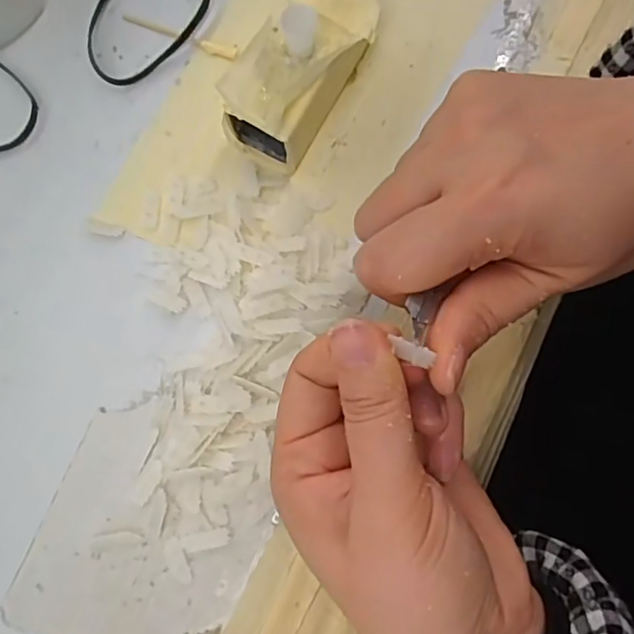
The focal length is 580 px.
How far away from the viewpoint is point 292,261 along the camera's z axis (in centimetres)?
25.1

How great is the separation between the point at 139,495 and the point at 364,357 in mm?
128

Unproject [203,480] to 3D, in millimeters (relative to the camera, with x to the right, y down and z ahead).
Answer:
(-47, 67, 241)

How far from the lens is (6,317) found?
25.7 centimetres

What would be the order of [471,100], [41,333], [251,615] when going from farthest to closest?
[41,333] > [251,615] > [471,100]

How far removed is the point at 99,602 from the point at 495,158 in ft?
0.73

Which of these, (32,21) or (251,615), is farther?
(32,21)

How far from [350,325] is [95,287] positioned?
0.14 metres

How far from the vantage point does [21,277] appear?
261 mm

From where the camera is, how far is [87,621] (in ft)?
0.77

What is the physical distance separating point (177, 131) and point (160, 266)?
0.07m

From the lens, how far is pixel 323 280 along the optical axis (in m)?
0.25

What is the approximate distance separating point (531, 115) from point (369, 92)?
114mm

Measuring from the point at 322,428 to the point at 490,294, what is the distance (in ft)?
0.23

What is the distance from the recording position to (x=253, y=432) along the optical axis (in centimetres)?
23.8

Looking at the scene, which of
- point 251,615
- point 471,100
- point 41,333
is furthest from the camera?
point 41,333

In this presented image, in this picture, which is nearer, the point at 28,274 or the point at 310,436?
the point at 310,436

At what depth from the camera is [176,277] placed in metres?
0.25

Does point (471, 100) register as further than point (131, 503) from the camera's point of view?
No

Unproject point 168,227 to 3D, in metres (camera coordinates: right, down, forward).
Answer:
(-0.066, -0.040, 0.259)

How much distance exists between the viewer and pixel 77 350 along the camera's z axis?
0.835 ft

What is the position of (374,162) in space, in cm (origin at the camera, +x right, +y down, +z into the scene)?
(2.7, -7.1, 26.6)

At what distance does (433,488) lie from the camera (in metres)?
0.17
